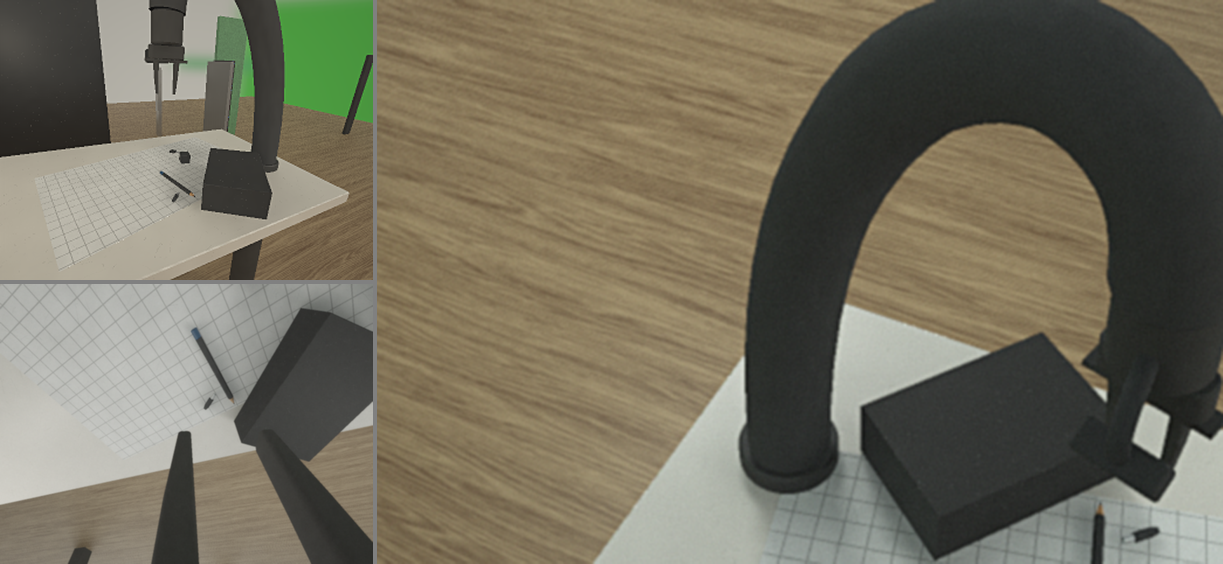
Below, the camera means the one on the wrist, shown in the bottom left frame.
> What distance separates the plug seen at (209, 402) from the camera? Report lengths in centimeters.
~30.9 centimeters
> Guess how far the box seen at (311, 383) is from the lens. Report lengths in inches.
~9.1 inches
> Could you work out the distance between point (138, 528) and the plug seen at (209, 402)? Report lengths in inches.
~82.7 inches
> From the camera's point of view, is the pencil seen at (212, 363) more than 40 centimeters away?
No
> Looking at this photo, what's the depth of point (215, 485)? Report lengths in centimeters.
~151.7 centimeters
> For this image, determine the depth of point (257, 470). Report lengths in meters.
~1.396 meters
